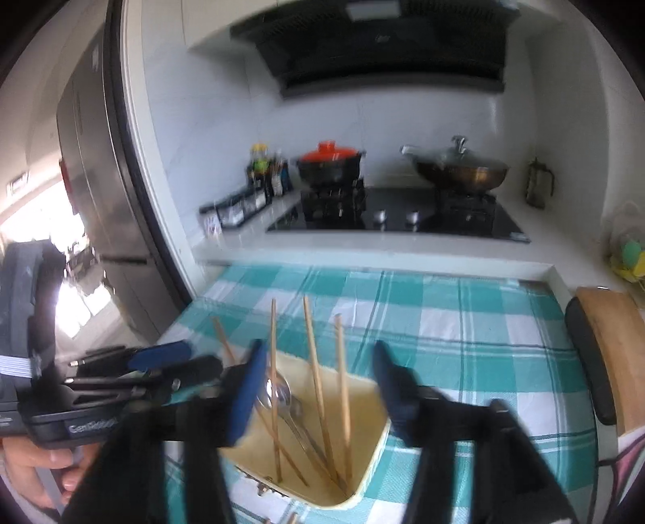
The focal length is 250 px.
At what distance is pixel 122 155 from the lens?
0.519 meters

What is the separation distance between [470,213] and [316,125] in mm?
719

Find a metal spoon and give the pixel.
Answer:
(278, 397)

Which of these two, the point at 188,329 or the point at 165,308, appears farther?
the point at 165,308

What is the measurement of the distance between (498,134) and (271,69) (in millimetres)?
917

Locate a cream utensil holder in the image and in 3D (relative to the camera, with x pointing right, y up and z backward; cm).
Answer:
(375, 460), at (4.7, -14.7, -15.7)

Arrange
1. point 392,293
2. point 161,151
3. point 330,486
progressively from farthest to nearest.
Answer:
point 161,151 → point 392,293 → point 330,486

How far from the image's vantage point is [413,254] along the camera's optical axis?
1.668ft

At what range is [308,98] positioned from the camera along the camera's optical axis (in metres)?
0.852

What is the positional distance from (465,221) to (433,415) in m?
0.674

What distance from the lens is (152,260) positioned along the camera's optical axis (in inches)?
30.41

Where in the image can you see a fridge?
[101, 161]

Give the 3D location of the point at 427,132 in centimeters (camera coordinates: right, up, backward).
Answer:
(43.4, 57.7, -78.3)

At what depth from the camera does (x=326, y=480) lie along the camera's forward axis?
21.9 centimetres

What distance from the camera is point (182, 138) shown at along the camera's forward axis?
0.625 metres

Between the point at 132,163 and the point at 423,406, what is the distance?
0.828 meters

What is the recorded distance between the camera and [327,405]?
0.247 m

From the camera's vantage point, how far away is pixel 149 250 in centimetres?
74.3

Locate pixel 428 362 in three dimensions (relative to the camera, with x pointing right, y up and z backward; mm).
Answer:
(173, -132, -345)

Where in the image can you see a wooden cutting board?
[613,347]

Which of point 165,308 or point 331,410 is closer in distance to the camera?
point 331,410
